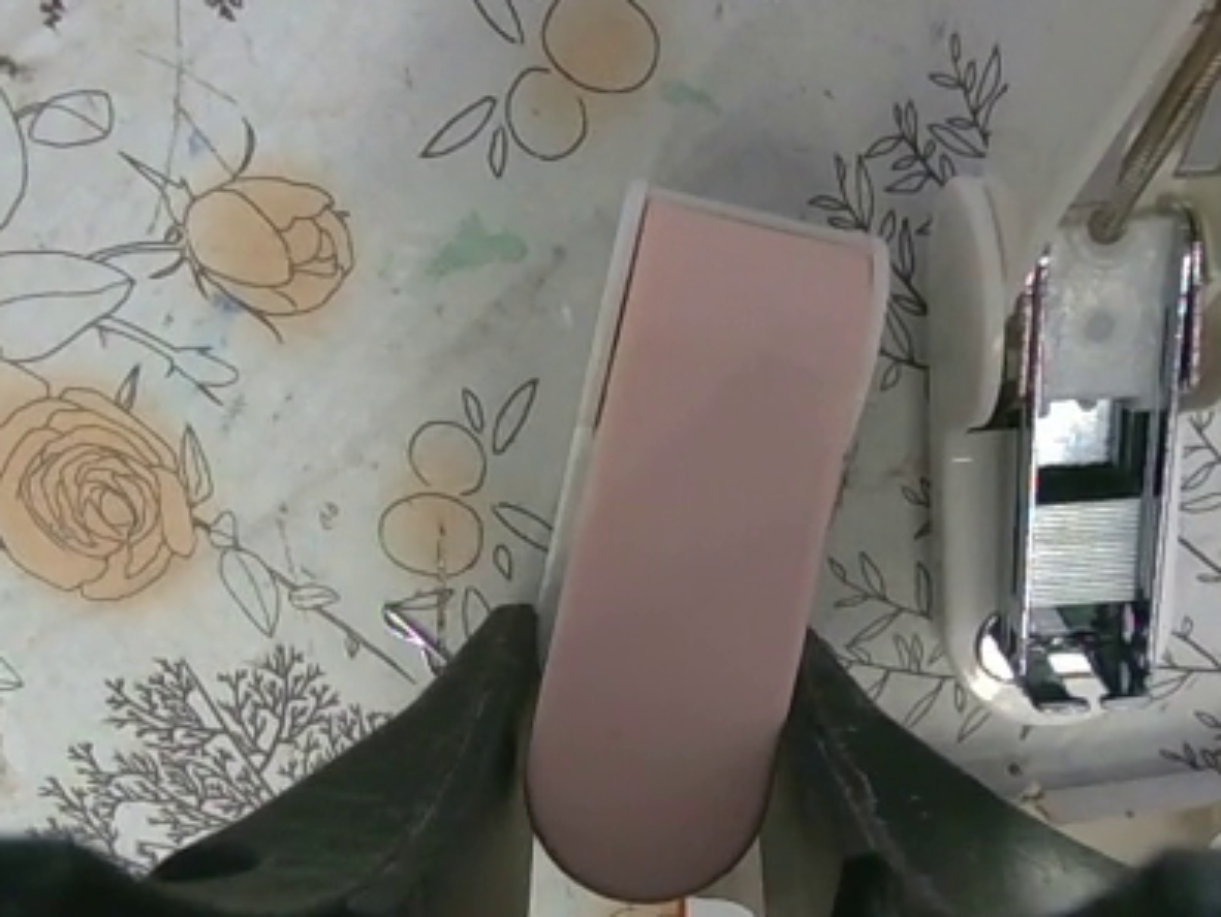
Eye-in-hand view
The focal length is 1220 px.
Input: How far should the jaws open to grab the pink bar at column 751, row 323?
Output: Approx. 0.022m.
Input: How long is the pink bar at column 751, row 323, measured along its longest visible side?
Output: Approx. 0.063m.
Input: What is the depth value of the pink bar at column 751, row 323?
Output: Approx. 0.113m.
